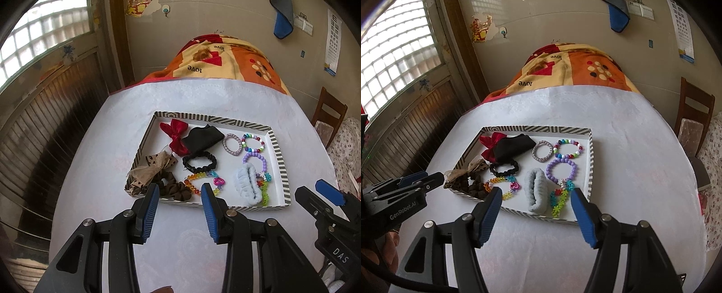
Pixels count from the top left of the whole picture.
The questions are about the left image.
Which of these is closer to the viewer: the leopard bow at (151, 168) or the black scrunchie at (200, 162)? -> the leopard bow
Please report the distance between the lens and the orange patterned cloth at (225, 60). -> 44.4 centimetres
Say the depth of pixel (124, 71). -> 63.8 centimetres
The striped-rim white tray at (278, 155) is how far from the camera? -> 28.0 centimetres
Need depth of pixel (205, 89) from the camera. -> 41.0 centimetres
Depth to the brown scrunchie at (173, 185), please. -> 24.5 centimetres
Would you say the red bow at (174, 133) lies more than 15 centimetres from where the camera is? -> yes
